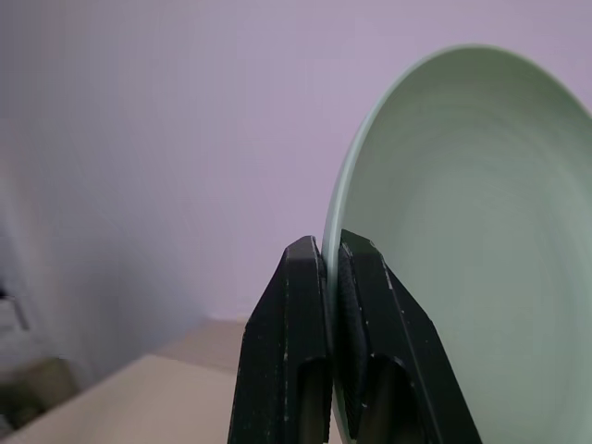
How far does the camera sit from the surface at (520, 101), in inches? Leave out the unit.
6.0
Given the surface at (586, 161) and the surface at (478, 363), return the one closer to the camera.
surface at (478, 363)
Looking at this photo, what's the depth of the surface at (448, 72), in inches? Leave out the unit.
5.0
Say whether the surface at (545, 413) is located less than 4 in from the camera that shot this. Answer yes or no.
No.
